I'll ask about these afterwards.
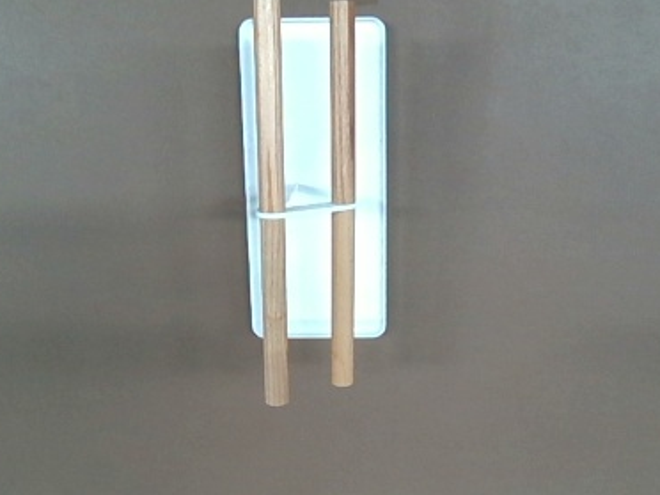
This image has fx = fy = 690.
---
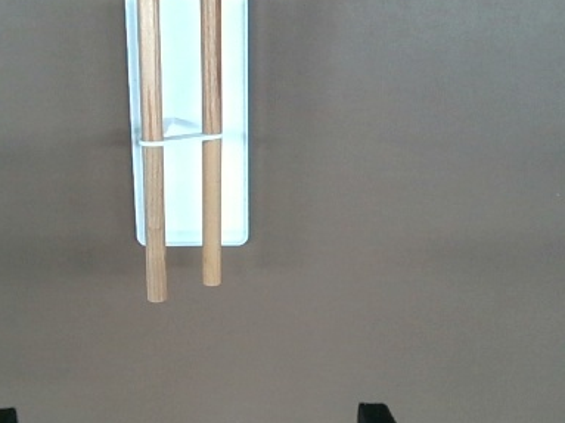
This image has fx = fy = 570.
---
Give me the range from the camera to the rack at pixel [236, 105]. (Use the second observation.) 0.505 m
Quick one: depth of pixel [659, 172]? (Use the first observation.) 0.517 m
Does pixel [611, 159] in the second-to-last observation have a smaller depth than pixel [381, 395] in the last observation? Yes
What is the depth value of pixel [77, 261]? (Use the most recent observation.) 0.541 m
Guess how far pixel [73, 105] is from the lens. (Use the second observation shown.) 0.501 m
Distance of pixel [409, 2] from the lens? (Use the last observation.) 0.509 m
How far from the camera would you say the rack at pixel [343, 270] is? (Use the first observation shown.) 0.433 m
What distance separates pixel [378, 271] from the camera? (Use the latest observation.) 0.575 m
